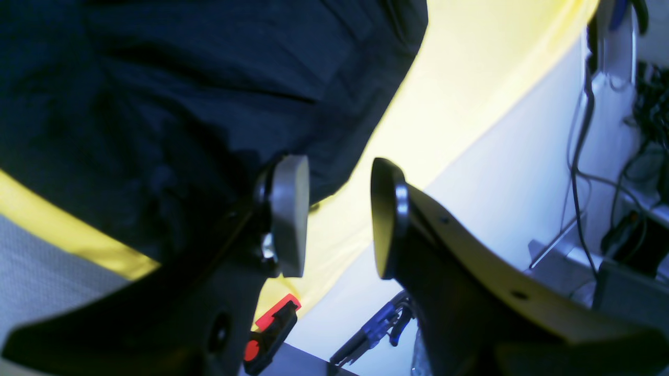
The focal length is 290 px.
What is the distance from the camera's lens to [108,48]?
0.182 m

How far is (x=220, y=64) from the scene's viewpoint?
0.214 metres

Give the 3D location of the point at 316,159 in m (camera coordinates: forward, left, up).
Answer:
(0.293, 0.019, 0.030)

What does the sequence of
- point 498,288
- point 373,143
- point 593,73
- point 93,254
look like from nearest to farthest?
point 498,288 → point 93,254 → point 373,143 → point 593,73

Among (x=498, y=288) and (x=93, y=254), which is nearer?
(x=498, y=288)

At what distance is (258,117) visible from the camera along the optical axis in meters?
0.244

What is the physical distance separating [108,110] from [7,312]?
18.2cm

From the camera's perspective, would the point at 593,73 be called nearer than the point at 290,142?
No

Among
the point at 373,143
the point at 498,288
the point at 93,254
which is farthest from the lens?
the point at 373,143

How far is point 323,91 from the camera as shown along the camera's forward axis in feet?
0.860

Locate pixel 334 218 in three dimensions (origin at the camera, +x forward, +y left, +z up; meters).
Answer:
(0.345, 0.001, -0.036)

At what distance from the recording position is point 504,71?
15.11 inches

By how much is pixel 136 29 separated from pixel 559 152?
0.704 meters

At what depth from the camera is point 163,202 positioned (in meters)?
0.236

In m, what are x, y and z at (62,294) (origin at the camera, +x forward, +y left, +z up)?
(0.234, 0.226, -0.088)

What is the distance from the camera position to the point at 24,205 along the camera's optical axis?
0.648 ft

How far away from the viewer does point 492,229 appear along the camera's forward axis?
572 millimetres

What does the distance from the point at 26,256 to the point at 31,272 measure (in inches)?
0.61

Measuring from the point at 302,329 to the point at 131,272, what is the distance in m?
0.231

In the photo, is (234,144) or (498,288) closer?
(498,288)

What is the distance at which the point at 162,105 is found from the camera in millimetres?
208

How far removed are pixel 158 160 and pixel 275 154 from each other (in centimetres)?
9.3

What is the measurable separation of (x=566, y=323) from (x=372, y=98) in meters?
0.271
